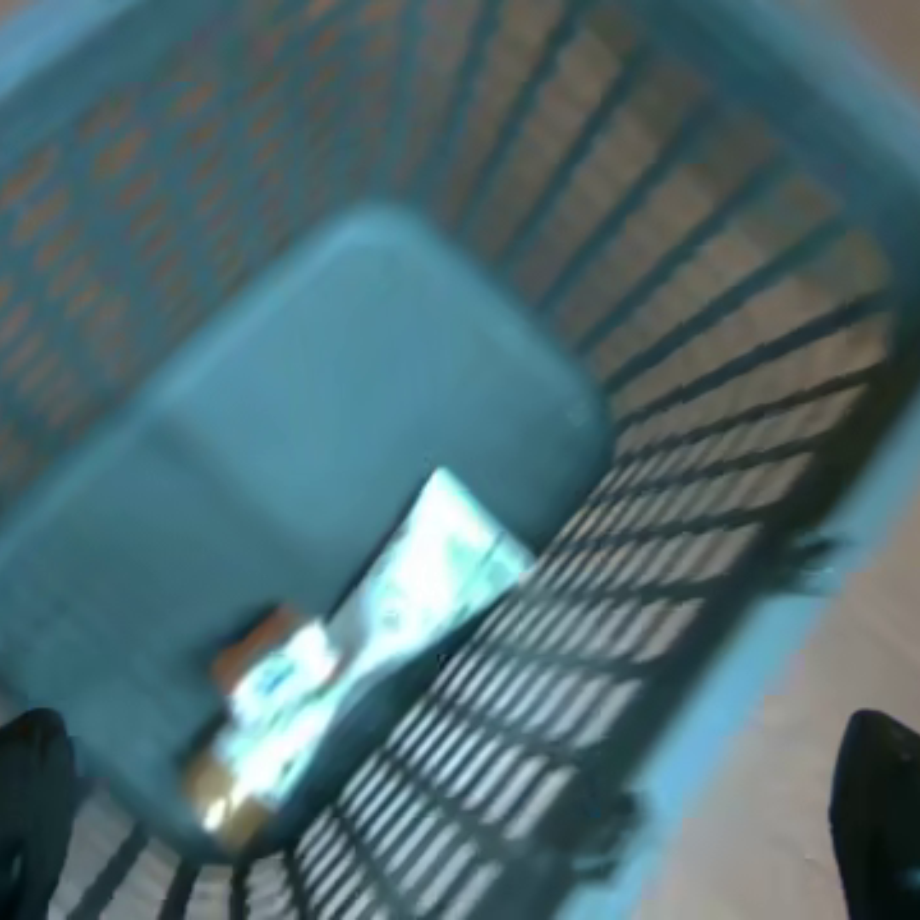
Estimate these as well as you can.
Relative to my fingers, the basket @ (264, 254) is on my left.
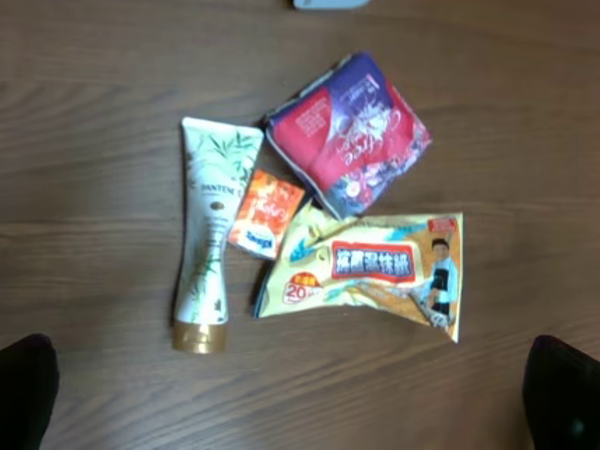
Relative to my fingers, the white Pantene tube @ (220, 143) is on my left.
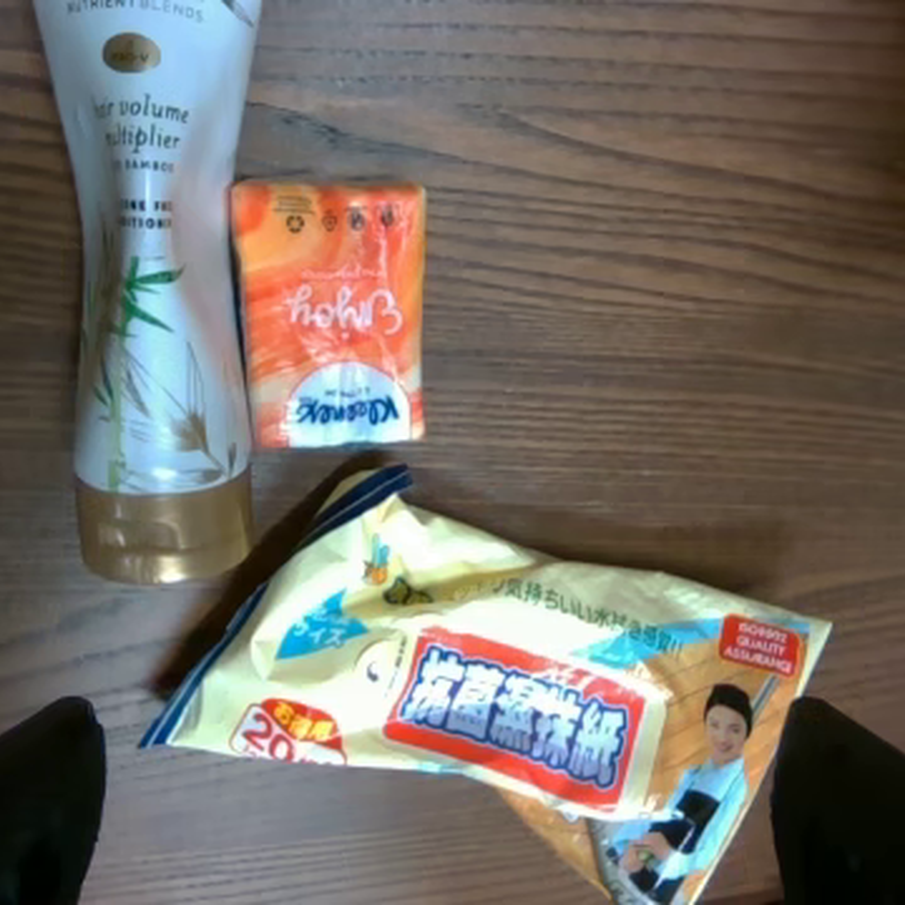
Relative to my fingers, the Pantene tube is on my left.
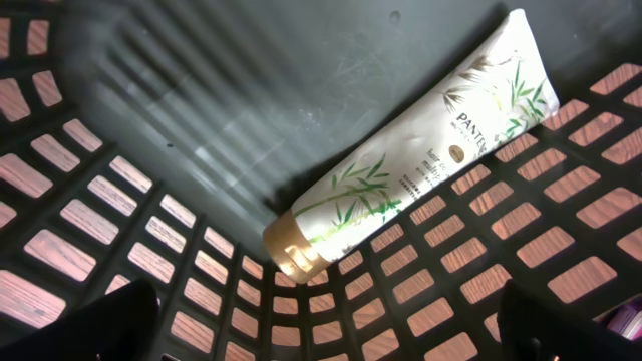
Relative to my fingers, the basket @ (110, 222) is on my left.
